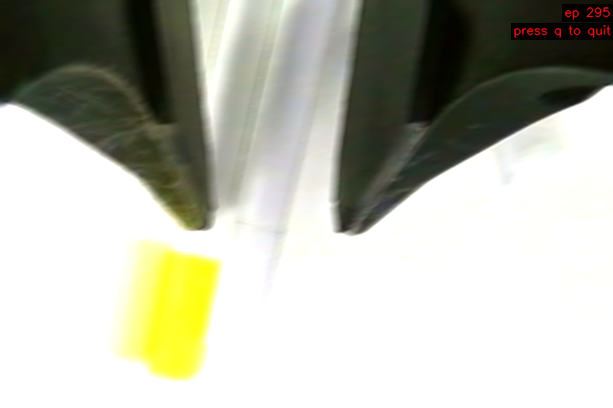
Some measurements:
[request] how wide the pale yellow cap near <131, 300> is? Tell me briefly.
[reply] It's about 1.2 cm across.
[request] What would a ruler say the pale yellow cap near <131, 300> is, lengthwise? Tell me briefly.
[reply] It measures roughly 3.1 cm.
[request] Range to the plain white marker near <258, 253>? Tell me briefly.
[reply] The depth is 16.2 cm.
